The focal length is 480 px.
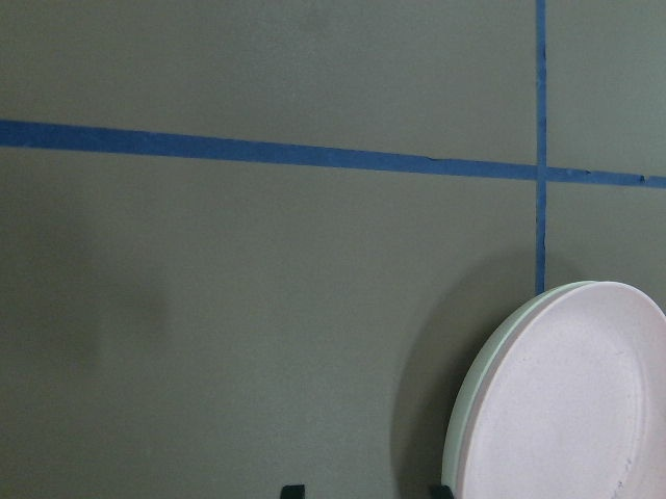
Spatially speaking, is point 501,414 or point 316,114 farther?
point 501,414

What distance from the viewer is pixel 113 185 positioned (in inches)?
7.98

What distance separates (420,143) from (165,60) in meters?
0.14

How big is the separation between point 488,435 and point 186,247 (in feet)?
0.71

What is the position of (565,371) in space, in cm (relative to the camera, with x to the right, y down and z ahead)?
(16.0, 8.3, 33.4)

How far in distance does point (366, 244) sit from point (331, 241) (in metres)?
0.02

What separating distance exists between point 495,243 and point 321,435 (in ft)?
0.53

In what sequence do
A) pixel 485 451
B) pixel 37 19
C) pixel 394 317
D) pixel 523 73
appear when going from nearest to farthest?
pixel 37 19 < pixel 394 317 < pixel 485 451 < pixel 523 73

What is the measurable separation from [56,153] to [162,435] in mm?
128

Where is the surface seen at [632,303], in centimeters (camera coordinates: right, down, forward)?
(20.5, 3.5, 33.1)

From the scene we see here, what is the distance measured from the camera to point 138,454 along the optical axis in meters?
0.21

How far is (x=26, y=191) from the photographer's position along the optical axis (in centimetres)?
18.7

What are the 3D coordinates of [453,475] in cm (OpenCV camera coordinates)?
(6.6, 12.4, 26.9)

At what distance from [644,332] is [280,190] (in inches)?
11.42

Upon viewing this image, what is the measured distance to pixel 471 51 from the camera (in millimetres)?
298

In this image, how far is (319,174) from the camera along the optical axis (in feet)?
0.82

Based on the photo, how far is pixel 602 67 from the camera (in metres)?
0.36

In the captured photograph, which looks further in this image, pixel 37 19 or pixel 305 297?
pixel 305 297

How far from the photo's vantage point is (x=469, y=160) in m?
0.30

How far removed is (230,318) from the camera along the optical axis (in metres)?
0.23

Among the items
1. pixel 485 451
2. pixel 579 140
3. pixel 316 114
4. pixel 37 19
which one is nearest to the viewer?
pixel 37 19

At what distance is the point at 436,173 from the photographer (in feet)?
0.94
